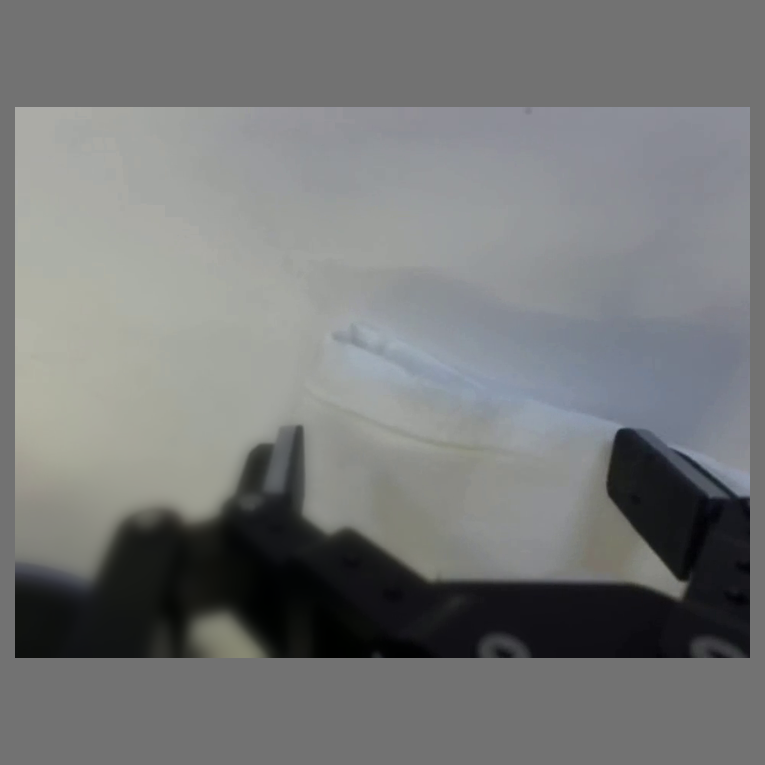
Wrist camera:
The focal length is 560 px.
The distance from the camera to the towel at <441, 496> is 0.207 m.
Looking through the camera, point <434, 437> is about 0.199 m away.
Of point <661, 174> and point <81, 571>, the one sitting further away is point <81, 571>.
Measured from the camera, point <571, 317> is 0.179 m away.
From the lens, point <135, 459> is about 0.250 m away.
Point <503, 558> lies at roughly 0.209 m from the camera.
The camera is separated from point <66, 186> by 0.191 m.
